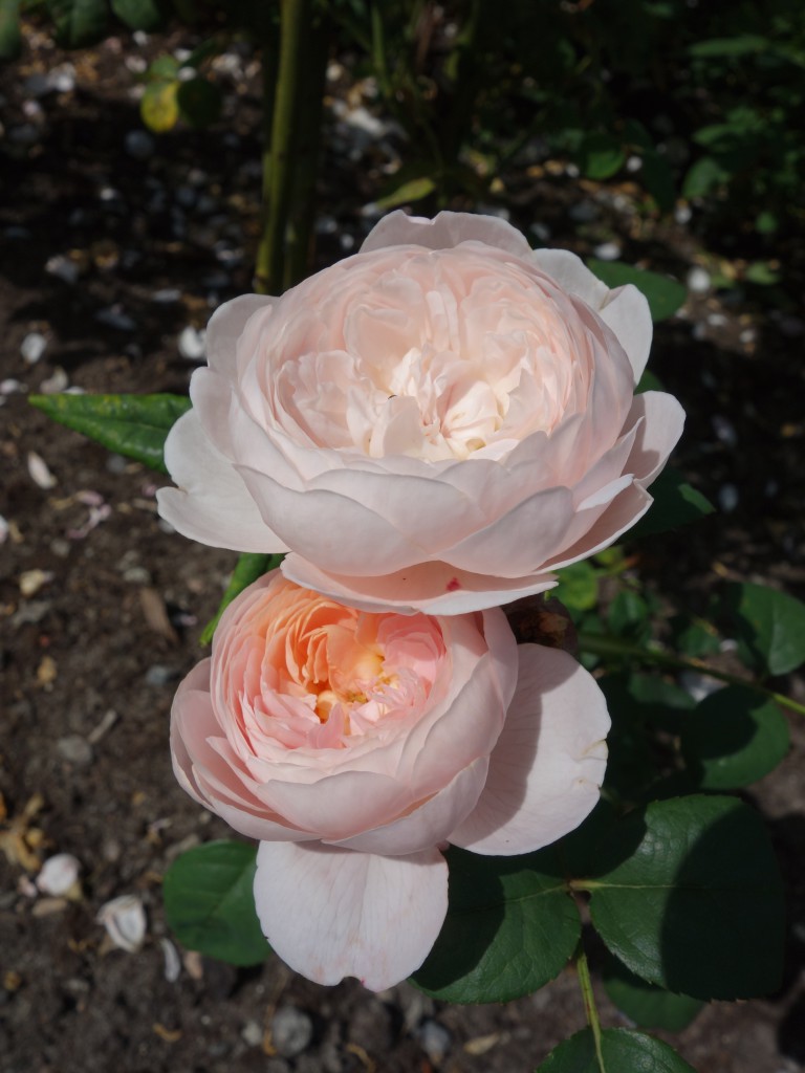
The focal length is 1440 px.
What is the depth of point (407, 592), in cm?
26.2
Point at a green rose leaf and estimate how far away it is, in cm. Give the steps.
Position in the image: (691, 898)
Endpoints: (633, 812), (758, 992)
Size in pixels = √((758 - 633)² + (992 - 812)²) = 219 px
Actual size ≈ 5.0 cm
Distance from the camera = focal length × actual size / size in pixels = 1440 × 5.0 / 219 = 32.9 cm
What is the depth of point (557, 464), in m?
0.258
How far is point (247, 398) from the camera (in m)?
0.266
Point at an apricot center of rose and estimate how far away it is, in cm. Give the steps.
Position in the image: (331, 671)
Endpoints: (226, 675), (443, 658)
Size in pixels = √((443 - 226)² + (675 - 658)²) = 218 px
Actual size ≈ 4.3 cm
Distance from the camera = focal length × actual size / size in pixels = 1440 × 4.3 / 218 = 28.4 cm
